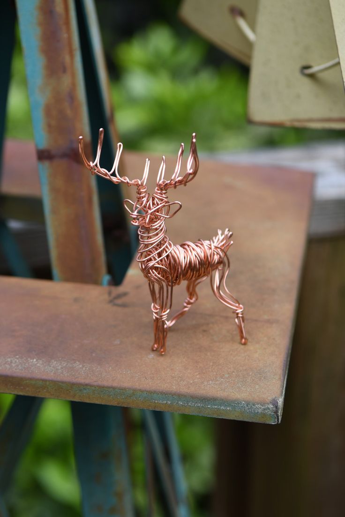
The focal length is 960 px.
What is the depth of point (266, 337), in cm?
39.8
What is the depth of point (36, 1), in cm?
43.5
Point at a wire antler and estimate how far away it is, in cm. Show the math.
Position in the image: (115, 165)
Edges: (79, 146), (145, 184)
Apparent span = √((145 − 79)² + (184 − 146)²) = 76 px
Real span ≈ 2.9 cm
Distance from the camera = focal length × real span / apparent span = 960 × 2.9 / 76 = 36.6 cm
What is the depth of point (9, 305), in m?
0.424
